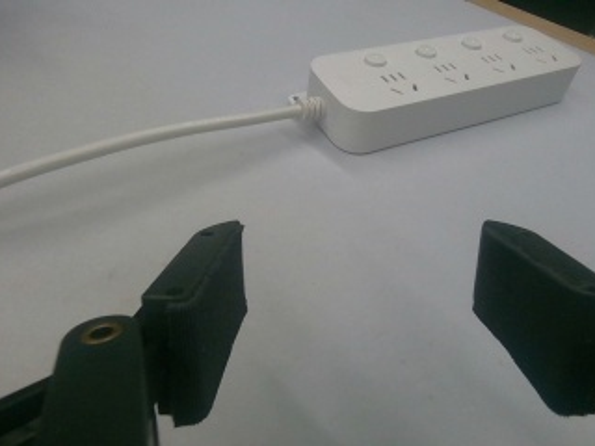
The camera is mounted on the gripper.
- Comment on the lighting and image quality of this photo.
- The photo is dimly lit and slightly soft and grainy.
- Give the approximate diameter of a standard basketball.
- About 24 cm
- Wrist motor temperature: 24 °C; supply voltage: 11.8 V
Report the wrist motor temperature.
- 24 °C
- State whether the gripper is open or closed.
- It is open.
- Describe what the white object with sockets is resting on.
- It is resting on a pale, plain flat surface.
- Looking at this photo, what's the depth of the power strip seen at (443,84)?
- 24.5 centimeters
